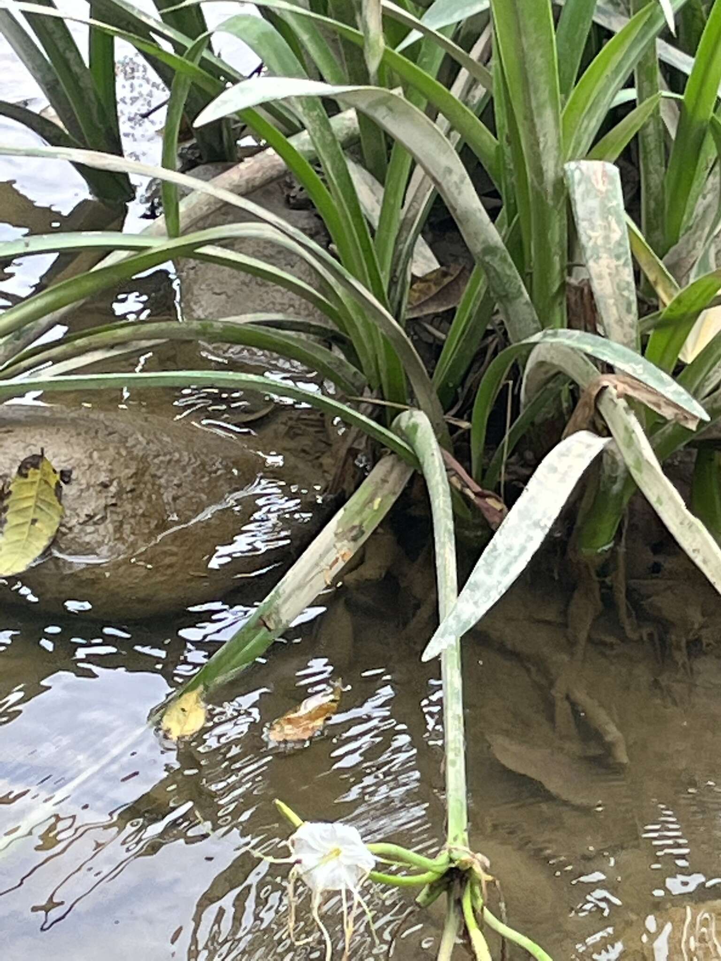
Input: Estimate the camera's range to the white flower. Answer in m. Roughly is fine. Digits only.
Output: 1.3
Input: What's the depth to the brown decaying leaf seen at (629, 391) in m? Roughly is fine. Digits only.
Output: 1.5
Input: Distance from camera to the exposed root seen at (578, 640): does it exceed 0.8 meters? True or false?
Output: True.
Input: How far is the spot at pixel (295, 743) from me, looking through this camera in m? Roughly is fine. Digits only.
Output: 1.7
Input: Let me know the depth of the spot at pixel (298, 695). Answer in m. Roughly is fine. Digits only.
Output: 1.8
Input: I want to know how far the spot at pixel (407, 714) is from the camera. Answer in m. Roughly is fine. Digits only.
Output: 1.8
